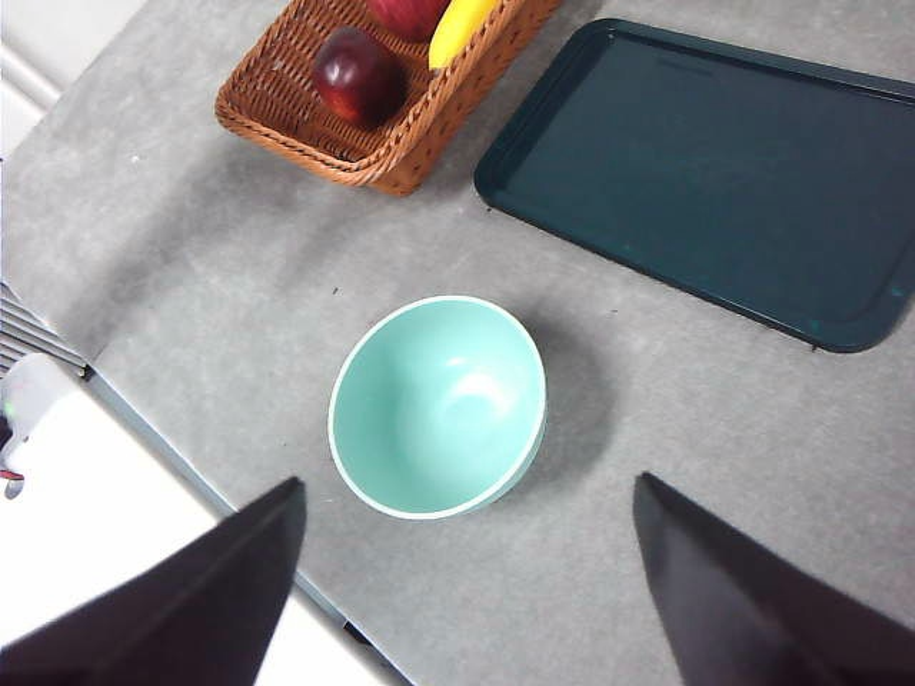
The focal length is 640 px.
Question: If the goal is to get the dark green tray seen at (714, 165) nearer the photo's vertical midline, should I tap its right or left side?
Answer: right

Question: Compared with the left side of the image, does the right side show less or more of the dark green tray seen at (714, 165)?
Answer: more

